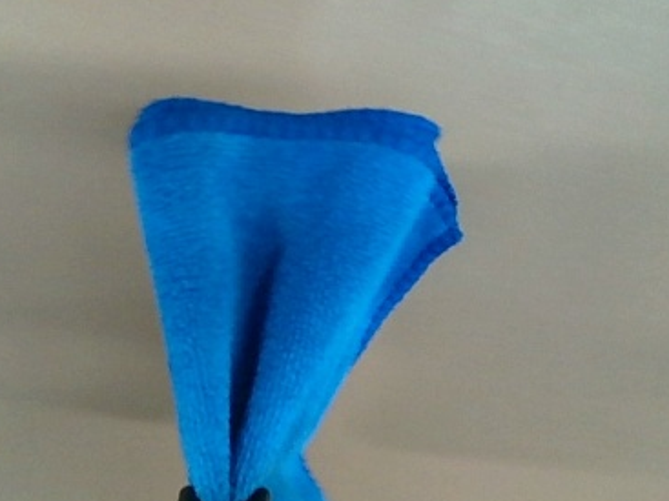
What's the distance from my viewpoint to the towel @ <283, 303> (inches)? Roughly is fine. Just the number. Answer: 6
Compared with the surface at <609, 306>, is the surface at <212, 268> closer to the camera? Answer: yes
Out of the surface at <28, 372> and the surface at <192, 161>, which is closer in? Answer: surface at <192, 161>
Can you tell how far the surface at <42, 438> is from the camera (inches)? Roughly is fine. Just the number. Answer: 14
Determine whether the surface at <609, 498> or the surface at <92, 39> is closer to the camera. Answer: surface at <92, 39>
